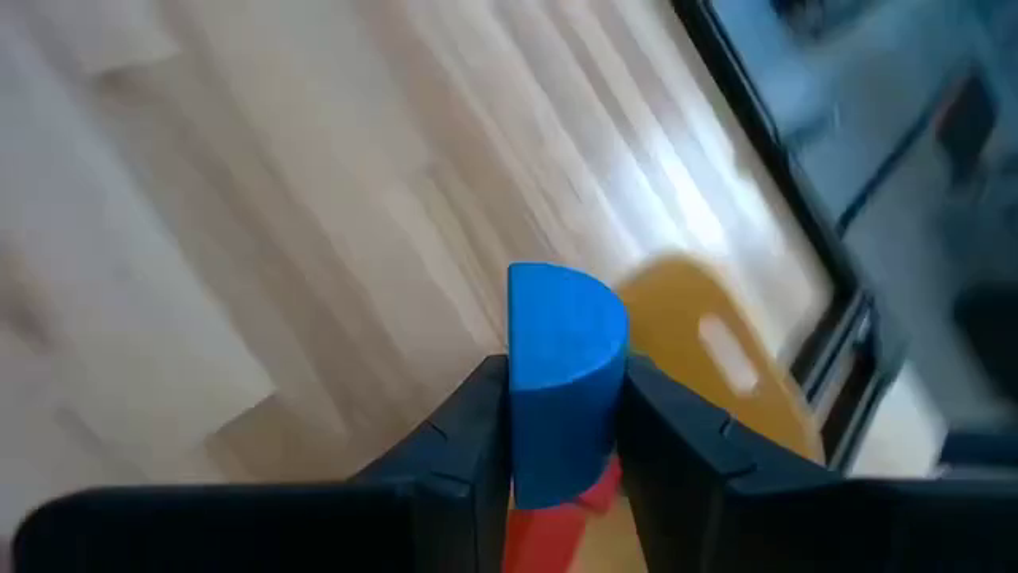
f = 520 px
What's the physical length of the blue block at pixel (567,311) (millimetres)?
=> 46 mm
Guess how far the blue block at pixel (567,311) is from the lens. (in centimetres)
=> 9.9 cm
